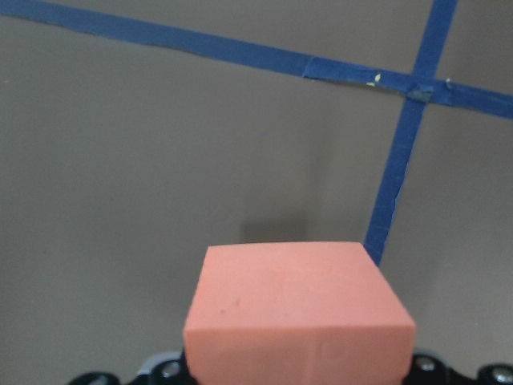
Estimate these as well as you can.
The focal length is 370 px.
Distance of the block at pixel (296, 313) from the gripper fingertips, in millimeters? -> 59 millimeters
